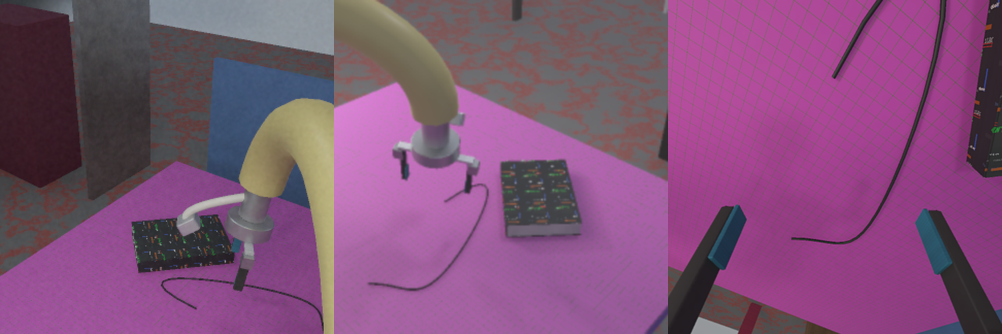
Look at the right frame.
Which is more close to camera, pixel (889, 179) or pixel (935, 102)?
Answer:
pixel (935, 102)
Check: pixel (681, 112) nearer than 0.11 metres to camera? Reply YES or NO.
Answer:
NO
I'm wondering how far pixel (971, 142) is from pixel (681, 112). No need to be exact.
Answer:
0.29 metres
